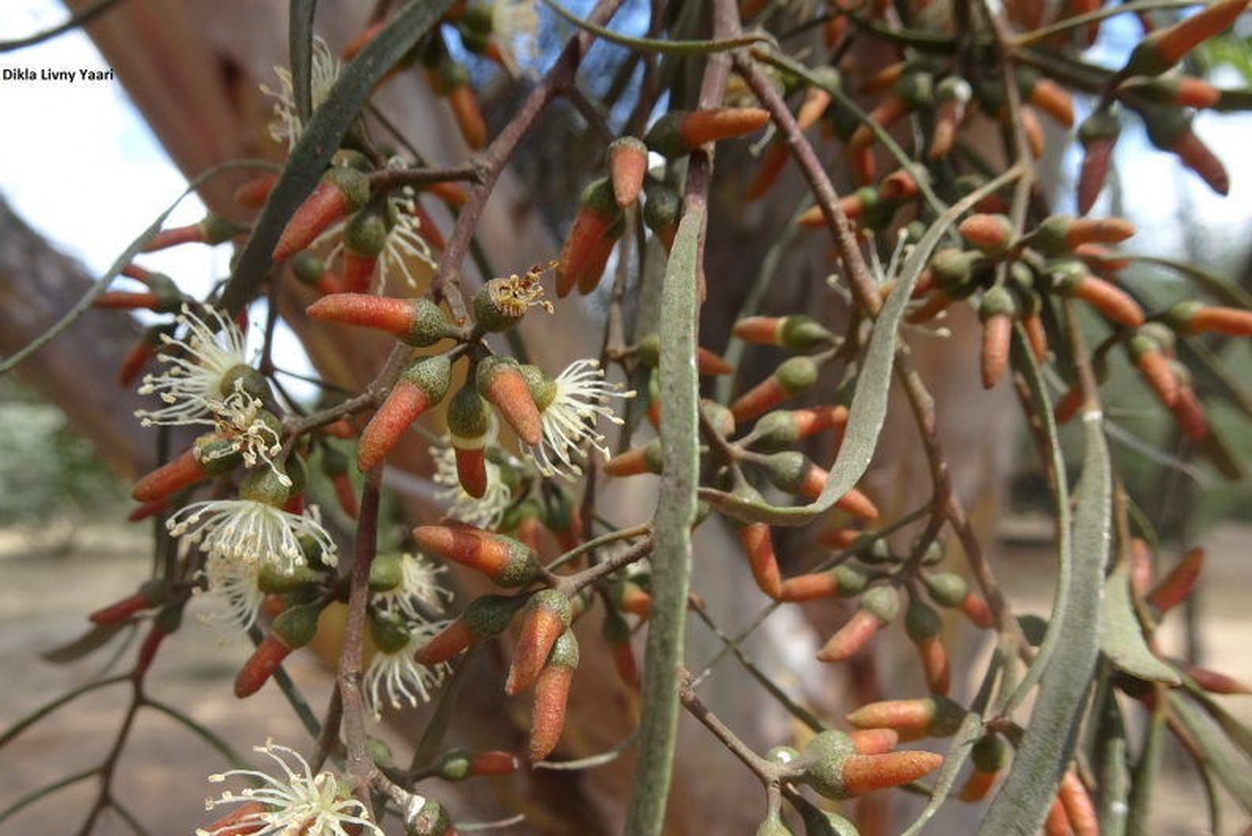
The orange bud cap at (538, 637) is bigger or the cluster of buds at (637, 180) is bigger?
=> cluster of buds
How far is the white eucalyptus flower at (252, 533) from where the picture was taken? [centimetres] Digits only.
=> 19.8
what length is the white eucalyptus flower at (252, 533)
[centimetres] Digits only.
=> 2.4
